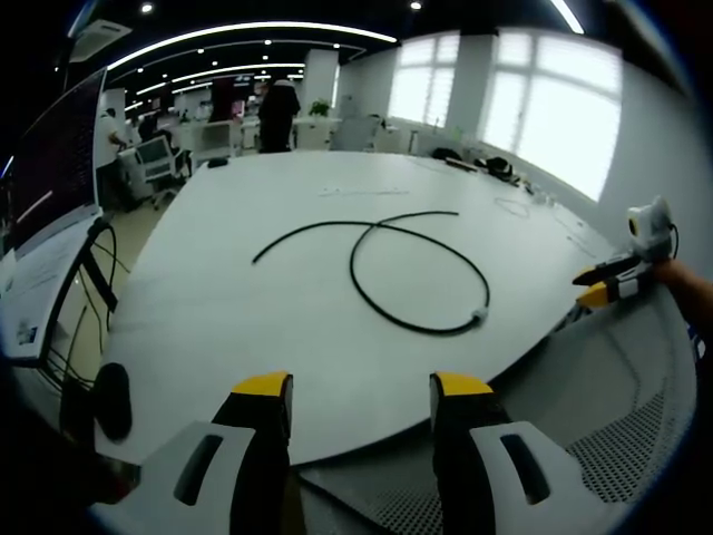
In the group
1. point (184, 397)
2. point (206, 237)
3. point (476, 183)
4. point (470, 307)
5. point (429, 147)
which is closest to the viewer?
point (184, 397)

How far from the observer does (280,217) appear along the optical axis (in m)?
0.494

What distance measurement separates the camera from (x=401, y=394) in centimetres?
22.8

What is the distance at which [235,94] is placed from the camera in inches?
82.77

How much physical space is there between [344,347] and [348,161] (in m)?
0.900

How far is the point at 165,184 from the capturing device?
2.093 m

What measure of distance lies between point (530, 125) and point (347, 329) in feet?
8.960

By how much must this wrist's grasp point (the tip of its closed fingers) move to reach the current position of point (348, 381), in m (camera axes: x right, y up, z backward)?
(-0.016, -0.063, -0.119)

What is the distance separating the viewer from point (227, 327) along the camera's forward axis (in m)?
0.262

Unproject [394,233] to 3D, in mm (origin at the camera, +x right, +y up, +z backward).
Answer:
(75, 77, -496)

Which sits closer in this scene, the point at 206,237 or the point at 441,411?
the point at 441,411

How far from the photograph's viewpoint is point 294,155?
987 millimetres

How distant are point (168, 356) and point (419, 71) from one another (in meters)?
4.320

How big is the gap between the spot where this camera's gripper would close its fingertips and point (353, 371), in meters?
0.141

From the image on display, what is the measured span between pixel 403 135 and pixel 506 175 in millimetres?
2547

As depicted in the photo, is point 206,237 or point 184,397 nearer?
point 184,397

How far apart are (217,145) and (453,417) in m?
2.668

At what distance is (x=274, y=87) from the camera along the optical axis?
1.791 metres

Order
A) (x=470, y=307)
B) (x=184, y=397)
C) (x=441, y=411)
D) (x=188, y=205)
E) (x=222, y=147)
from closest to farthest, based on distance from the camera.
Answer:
(x=441, y=411) → (x=184, y=397) → (x=470, y=307) → (x=188, y=205) → (x=222, y=147)

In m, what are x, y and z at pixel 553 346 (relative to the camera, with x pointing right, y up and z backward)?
(0.319, -0.126, -0.276)

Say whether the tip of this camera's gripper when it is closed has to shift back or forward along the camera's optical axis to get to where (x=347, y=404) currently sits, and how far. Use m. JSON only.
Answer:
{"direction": "forward", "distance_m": 0.099}

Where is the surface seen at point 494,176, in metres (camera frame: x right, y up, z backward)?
(0.924, 0.638, -1.343)

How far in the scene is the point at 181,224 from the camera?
43.6 cm

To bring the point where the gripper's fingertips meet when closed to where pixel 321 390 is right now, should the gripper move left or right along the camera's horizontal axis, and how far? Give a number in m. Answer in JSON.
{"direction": "left", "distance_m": 0.044}

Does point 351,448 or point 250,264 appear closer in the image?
point 351,448

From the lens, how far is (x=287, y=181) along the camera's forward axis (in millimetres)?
687

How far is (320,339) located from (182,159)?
9.939 ft
